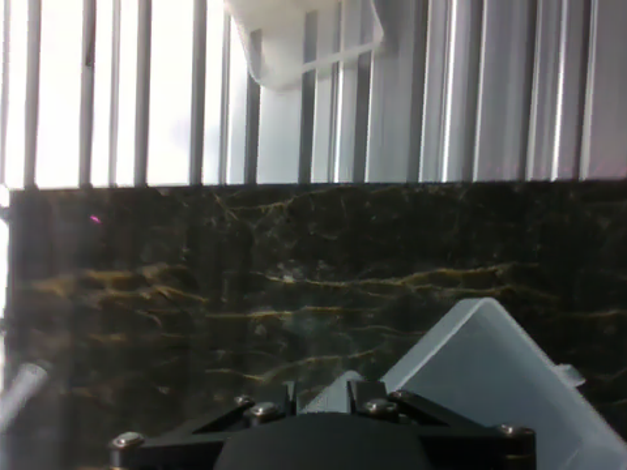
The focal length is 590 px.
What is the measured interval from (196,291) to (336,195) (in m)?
0.125

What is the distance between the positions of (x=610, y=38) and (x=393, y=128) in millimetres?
170

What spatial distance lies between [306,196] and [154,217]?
4.41 inches

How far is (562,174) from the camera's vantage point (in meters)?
0.428

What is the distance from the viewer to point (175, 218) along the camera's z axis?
0.436m

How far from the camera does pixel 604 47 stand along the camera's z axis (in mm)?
423

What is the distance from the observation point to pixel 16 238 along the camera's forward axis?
439 mm

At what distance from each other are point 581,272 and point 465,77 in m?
0.167

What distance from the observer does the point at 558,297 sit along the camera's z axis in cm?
43.1

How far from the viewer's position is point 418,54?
42.8 cm

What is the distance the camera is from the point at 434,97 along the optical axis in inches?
16.87

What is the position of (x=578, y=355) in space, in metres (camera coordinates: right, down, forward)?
(0.196, 0.089, 0.433)

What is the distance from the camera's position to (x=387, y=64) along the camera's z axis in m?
0.429

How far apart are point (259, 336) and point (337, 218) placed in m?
0.104

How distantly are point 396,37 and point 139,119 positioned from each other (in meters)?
0.197

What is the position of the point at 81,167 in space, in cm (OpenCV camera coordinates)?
(-16.9, -4.9, 43.7)

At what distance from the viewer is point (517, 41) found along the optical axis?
425 millimetres

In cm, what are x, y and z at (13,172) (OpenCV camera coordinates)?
(-21.8, -4.5, 43.9)
